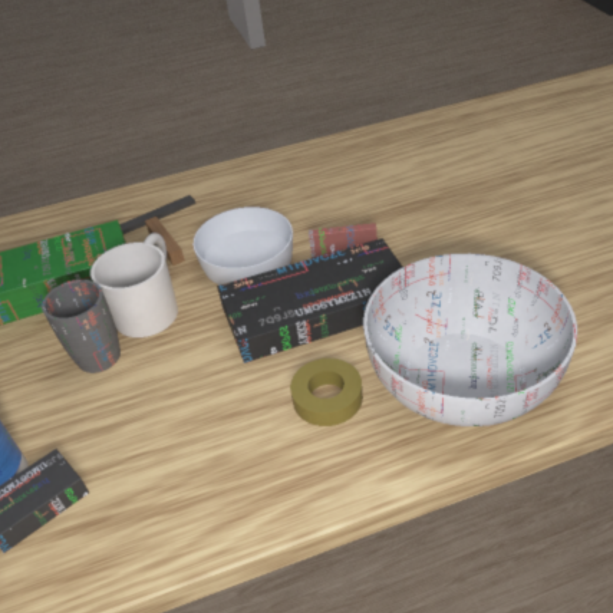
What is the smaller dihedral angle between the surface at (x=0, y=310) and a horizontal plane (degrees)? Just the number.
90

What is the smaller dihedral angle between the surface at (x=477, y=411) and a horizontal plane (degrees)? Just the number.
85

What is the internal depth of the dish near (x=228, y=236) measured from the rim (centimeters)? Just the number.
2.8

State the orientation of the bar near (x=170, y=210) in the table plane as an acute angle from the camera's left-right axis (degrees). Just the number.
33

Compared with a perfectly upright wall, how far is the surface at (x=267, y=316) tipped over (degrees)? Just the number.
90

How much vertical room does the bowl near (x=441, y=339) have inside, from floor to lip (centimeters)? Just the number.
6.7

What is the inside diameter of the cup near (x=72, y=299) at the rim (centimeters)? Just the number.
4.8

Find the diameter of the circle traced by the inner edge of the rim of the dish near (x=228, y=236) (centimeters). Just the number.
10.4

